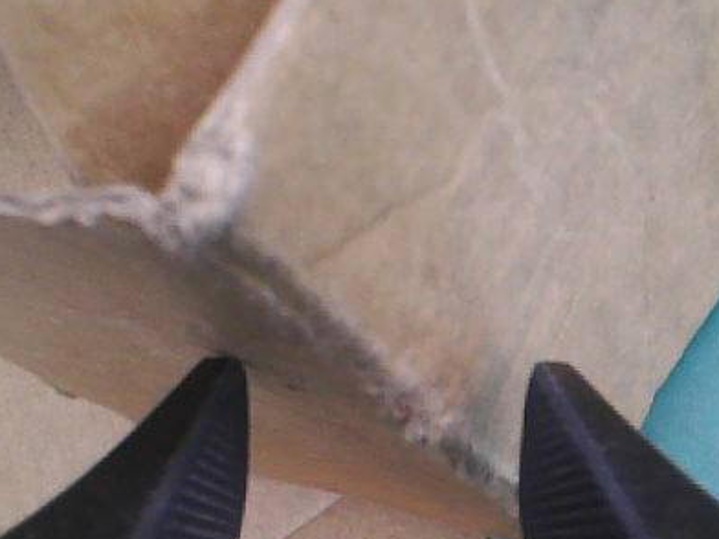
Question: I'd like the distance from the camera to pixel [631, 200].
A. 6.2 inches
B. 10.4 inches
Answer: A

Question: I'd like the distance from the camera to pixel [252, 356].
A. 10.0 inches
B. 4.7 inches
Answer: B

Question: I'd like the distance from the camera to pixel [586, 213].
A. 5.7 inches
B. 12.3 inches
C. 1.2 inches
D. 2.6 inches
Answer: A

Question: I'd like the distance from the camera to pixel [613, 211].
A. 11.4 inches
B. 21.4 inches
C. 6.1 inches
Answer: C

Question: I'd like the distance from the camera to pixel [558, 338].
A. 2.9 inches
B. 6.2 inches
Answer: B

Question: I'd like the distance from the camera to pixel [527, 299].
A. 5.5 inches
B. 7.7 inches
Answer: A

